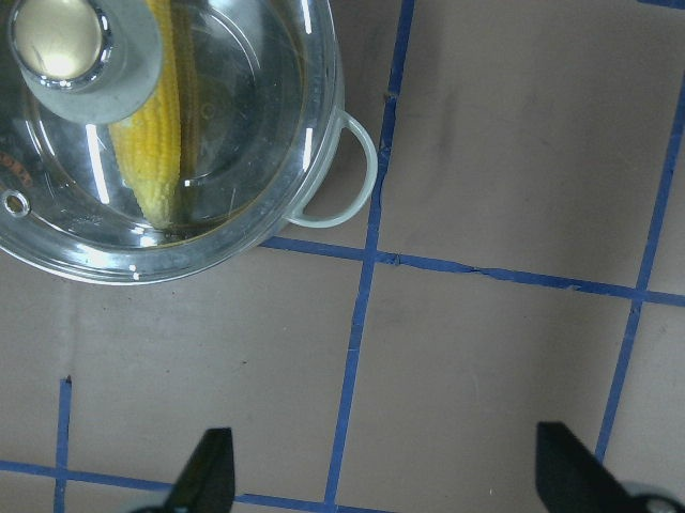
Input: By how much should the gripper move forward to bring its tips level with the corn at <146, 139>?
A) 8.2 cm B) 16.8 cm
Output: B)
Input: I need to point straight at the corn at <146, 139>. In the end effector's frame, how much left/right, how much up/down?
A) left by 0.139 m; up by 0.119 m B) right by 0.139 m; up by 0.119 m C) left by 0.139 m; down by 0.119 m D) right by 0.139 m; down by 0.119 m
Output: A)
